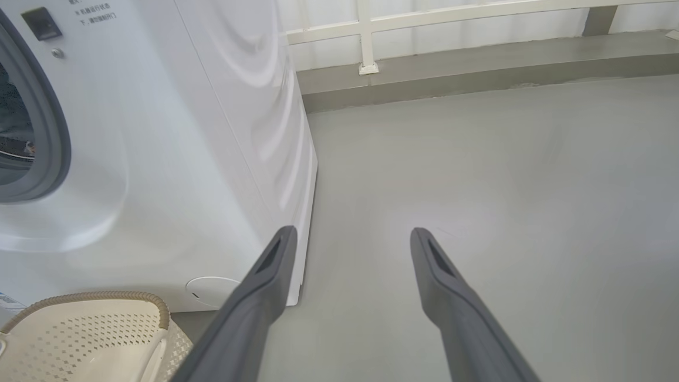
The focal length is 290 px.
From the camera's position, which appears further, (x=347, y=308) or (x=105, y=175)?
(x=347, y=308)

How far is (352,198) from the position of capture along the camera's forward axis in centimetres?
61.0

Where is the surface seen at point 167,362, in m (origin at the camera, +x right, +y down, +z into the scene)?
(-0.196, 0.197, 0.328)

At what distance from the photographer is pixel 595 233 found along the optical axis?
17.84 inches

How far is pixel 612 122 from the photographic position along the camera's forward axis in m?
0.646

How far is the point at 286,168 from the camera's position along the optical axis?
447mm

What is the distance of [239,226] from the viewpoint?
309 mm

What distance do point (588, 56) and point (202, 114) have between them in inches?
41.90

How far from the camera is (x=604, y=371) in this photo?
31.9 cm

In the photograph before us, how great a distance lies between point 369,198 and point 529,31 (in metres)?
0.842

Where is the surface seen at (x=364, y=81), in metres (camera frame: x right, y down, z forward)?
(0.077, -0.328, 0.864)

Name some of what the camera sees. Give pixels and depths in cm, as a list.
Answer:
- big white washing machine (205,154): 24.5 cm
- grey floor (527,183): 55.9 cm
- cream-white perforated plastic basket (88,335): 42.4 cm

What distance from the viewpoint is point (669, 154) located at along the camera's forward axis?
1.785 ft

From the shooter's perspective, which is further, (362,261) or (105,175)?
(362,261)

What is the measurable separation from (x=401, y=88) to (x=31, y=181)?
2.655 feet

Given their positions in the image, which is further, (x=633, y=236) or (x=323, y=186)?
(x=323, y=186)

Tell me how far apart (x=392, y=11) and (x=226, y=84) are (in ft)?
2.450

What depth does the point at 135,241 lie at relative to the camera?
325 mm
